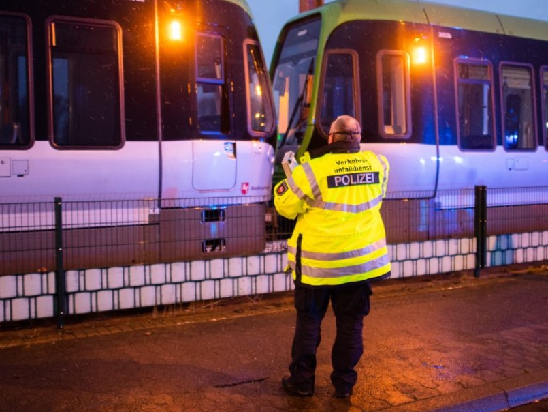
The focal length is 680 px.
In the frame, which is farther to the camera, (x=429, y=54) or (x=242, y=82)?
(x=429, y=54)

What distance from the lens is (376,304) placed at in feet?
25.5

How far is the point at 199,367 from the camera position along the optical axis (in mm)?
5580

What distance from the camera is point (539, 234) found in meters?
10.1

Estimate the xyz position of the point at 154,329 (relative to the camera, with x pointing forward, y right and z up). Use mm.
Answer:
(6824, -1172, -1207)

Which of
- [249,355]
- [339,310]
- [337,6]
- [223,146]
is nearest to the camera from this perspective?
[339,310]

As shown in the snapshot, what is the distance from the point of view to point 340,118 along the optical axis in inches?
189

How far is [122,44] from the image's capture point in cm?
801

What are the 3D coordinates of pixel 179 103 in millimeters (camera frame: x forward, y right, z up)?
(8244, -1126, 1224)

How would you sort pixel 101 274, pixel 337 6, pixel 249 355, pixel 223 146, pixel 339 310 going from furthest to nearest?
pixel 337 6 → pixel 223 146 → pixel 101 274 → pixel 249 355 → pixel 339 310

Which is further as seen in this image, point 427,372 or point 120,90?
point 120,90

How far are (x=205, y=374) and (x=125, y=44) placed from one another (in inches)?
169

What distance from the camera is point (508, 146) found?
11.6m

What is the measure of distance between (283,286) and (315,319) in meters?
3.47

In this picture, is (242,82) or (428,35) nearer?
(242,82)

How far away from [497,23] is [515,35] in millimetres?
454

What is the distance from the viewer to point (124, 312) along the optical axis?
754 centimetres

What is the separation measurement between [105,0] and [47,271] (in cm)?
316

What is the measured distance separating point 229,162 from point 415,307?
284 centimetres

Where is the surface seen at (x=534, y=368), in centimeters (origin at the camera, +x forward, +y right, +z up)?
(544, 211, -132)

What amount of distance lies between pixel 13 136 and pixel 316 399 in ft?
15.2

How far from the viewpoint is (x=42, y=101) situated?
7652mm

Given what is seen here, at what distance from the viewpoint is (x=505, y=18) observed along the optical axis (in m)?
11.9
